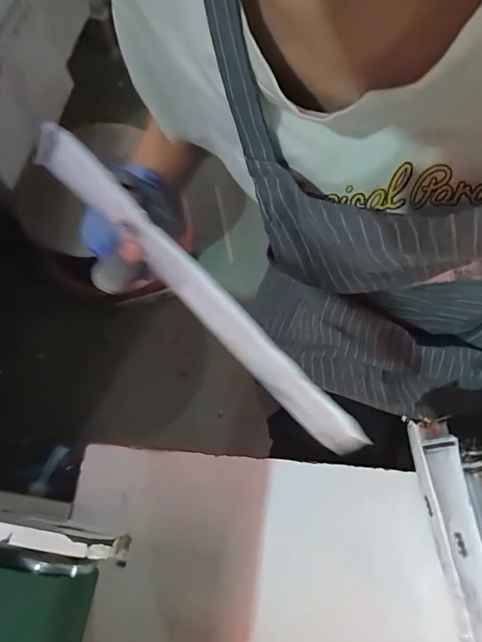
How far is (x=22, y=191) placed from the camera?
0.81m

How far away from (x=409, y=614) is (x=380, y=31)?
489mm

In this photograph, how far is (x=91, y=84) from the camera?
1.16m

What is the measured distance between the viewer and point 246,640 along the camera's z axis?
0.33 meters

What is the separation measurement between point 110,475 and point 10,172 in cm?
74.0

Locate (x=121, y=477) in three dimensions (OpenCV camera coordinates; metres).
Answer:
(-0.112, 0.147, 0.377)

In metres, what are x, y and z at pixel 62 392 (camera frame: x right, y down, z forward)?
(-0.487, 0.195, 1.095)

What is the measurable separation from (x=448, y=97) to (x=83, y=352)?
1136 mm

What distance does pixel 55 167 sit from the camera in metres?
0.26

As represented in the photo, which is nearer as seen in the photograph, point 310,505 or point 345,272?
point 345,272

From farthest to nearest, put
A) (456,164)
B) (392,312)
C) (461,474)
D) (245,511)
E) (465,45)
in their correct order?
(392,312)
(245,511)
(461,474)
(456,164)
(465,45)

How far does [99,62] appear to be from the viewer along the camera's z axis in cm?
121.6

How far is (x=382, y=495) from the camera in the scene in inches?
17.79

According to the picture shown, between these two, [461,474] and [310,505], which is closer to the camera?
[461,474]

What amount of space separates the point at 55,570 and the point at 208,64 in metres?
0.31

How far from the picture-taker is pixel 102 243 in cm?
29.2

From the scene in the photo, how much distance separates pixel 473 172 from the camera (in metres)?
0.22

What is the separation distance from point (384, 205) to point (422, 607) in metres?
0.40

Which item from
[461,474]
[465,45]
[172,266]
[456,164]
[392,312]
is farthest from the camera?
[392,312]

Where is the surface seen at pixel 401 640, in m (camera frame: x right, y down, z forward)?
(0.157, 0.314, 0.395)

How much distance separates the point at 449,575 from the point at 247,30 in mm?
401

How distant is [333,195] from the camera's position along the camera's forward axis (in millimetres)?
260

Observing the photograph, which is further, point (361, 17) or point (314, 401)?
point (314, 401)
